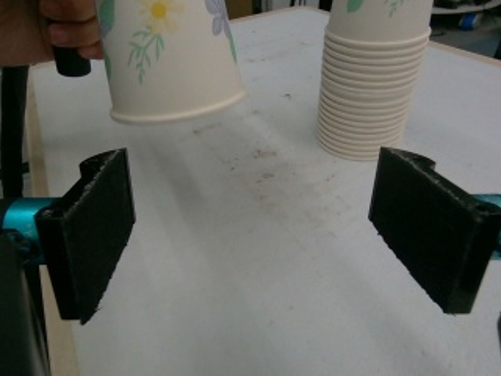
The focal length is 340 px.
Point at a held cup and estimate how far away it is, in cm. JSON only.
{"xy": [168, 54], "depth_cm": 13.8}
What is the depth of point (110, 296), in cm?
20.1
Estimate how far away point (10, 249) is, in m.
0.065
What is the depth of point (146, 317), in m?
0.189
